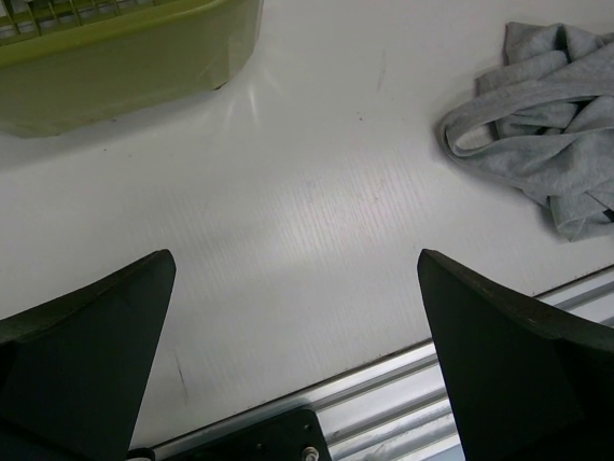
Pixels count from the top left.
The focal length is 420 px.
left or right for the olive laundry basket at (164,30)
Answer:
Easy: left.
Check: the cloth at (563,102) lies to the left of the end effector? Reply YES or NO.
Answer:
NO
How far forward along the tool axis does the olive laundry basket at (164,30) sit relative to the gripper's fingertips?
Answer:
The olive laundry basket at (164,30) is 11.5 centimeters ahead.
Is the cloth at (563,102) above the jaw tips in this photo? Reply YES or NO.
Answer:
YES.
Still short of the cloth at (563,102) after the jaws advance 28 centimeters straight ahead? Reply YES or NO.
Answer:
NO
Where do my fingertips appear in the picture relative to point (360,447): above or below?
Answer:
In the picture, the fingertips are above point (360,447).
